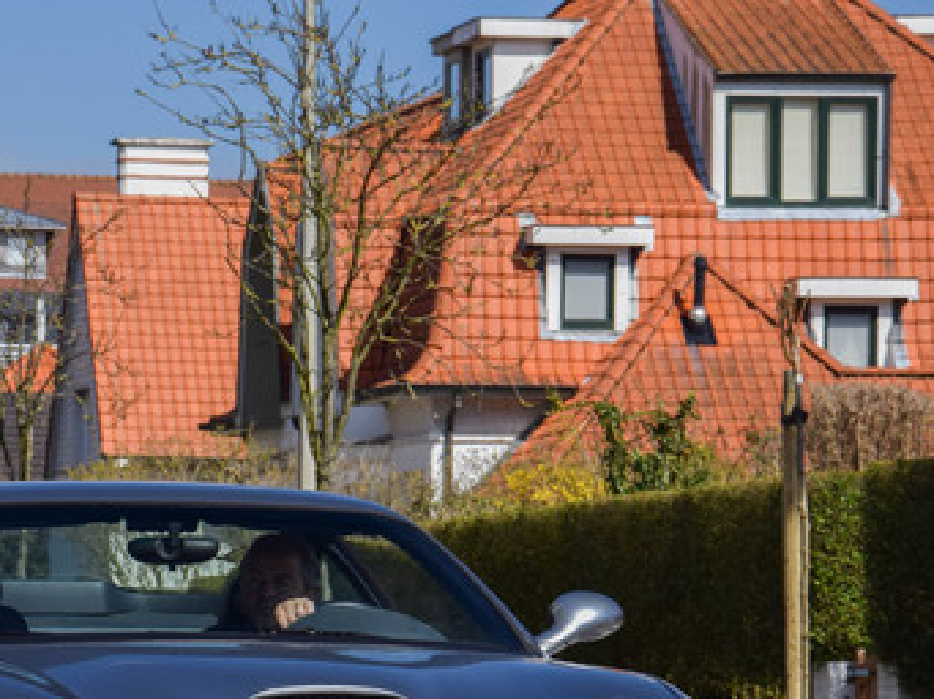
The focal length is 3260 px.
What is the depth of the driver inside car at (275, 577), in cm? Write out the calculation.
Edge pixels: (275, 534), (275, 631)
Real size ≈ 27.9 cm
Apparent size = 631 - 534 = 97 px
Depth = focal length * real size / apparent size = 3260 * 27.9 / 97 = 937.7 cm
